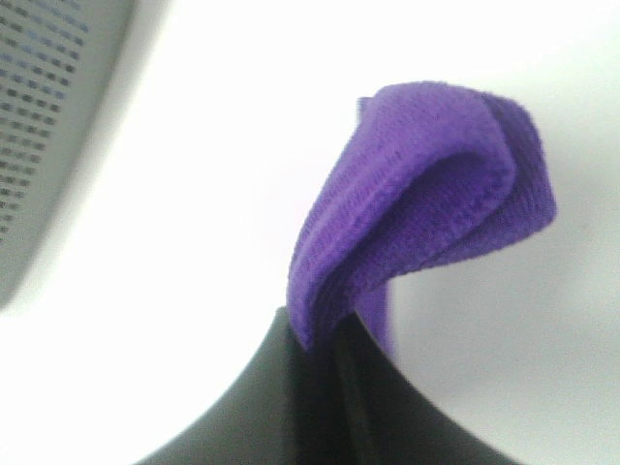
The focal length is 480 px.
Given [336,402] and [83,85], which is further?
[83,85]

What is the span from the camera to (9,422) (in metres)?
0.379

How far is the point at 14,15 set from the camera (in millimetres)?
255

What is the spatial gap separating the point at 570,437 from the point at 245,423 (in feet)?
0.751

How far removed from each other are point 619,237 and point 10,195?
0.348 metres

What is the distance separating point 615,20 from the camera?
0.794 feet

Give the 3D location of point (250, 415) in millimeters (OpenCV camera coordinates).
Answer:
(-9, 30, 72)

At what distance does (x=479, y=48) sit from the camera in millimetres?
262

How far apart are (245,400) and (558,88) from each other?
0.239 m

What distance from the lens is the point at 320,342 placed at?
10.3cm

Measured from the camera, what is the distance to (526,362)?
0.248 meters

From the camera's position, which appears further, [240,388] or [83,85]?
[83,85]

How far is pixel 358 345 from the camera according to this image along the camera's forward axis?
0.095m

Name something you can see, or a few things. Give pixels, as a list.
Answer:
- towel (426, 203)

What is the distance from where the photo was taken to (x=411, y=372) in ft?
0.866

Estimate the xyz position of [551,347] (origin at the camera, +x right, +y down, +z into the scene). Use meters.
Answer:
(0.120, 0.065, 0.243)

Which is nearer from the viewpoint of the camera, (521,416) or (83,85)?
(521,416)
